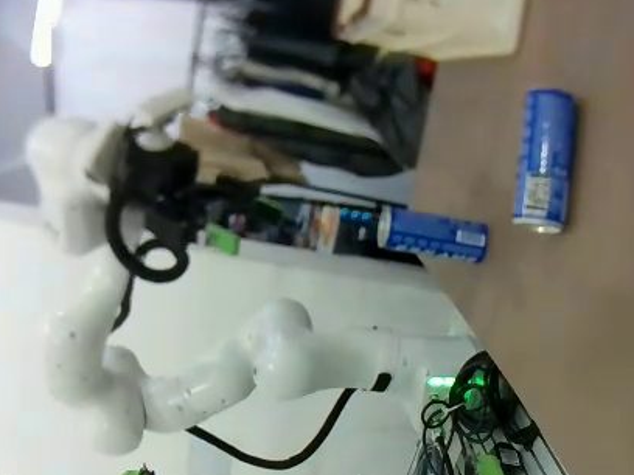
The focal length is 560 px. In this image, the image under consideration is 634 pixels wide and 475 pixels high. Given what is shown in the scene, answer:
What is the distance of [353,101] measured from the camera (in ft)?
5.325

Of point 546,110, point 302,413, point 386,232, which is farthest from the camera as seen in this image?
point 302,413

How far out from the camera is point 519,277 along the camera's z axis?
1.935 feet

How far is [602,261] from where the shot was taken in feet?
1.442

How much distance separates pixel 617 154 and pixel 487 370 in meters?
0.495

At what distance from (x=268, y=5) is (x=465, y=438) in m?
1.334

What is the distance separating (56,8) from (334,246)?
4.553 feet

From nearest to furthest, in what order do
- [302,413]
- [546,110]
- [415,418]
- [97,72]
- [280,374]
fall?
[546,110]
[280,374]
[415,418]
[302,413]
[97,72]

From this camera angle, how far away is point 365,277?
167.6 centimetres

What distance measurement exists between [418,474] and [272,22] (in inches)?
51.00

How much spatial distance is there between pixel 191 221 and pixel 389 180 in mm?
1161

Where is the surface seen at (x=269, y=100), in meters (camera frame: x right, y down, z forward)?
(-0.133, -0.398, 1.626)

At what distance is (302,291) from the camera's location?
1646 mm

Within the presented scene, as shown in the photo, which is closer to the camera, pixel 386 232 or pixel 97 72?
pixel 386 232

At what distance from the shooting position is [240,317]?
1655mm

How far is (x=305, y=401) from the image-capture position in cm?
164.0

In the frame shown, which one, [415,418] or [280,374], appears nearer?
[280,374]

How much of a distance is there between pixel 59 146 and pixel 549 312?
0.572m

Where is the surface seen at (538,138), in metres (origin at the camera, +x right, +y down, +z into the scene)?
(0.204, -0.094, 0.502)

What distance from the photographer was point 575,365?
447 mm

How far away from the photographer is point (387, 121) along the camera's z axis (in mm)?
1532

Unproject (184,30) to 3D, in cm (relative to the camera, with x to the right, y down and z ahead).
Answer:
(-46.7, -75.4, 194.7)
